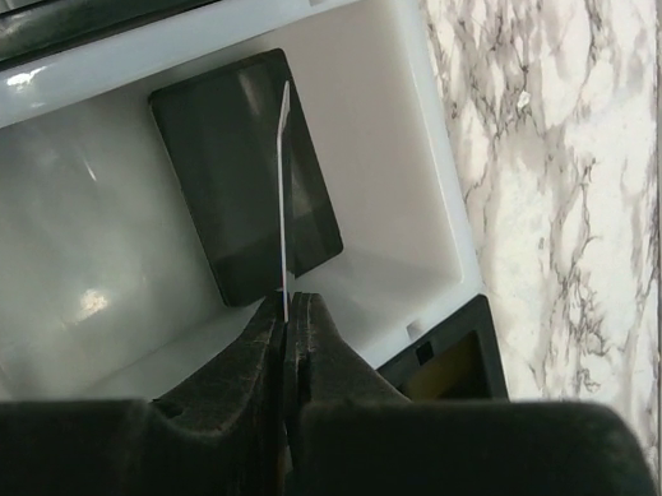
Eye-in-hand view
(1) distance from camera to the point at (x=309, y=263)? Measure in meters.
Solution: 0.240
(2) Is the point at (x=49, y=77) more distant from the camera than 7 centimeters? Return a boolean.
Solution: True
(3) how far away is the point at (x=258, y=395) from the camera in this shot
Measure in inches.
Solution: 3.2
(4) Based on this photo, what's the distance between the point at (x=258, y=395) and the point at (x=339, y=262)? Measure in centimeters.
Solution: 16.1
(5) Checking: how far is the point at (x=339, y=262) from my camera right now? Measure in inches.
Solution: 9.5
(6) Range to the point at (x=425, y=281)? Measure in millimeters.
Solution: 206
